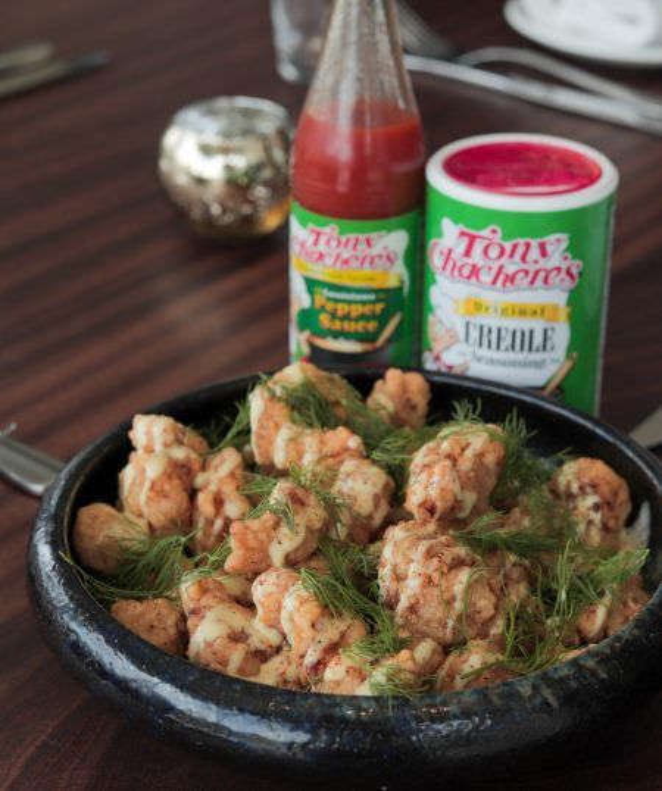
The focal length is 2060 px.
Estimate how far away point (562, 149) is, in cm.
78.8
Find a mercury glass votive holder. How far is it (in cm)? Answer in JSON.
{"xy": [228, 166], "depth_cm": 94.6}
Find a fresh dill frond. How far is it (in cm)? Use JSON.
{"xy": [140, 571], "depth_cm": 66.9}
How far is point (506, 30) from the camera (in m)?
1.28
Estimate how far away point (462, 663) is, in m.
0.61
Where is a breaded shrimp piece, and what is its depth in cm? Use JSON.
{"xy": [449, 588], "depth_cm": 62.0}
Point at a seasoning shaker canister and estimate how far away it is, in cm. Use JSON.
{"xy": [518, 263], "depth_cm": 74.4}
